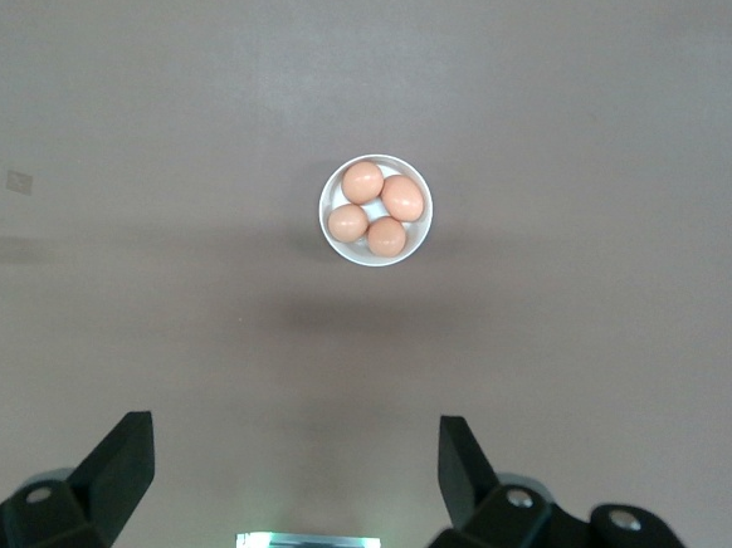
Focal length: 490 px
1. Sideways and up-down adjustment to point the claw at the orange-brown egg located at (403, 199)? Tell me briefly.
Shift it 8.9cm to the right and 7.0cm up.
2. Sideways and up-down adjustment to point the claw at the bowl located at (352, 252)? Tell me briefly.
Shift it 3.7cm to the right and 1.2cm up.
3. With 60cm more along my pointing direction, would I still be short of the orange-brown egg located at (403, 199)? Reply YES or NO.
NO
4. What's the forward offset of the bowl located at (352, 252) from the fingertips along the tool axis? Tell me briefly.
Close to 37.9cm.
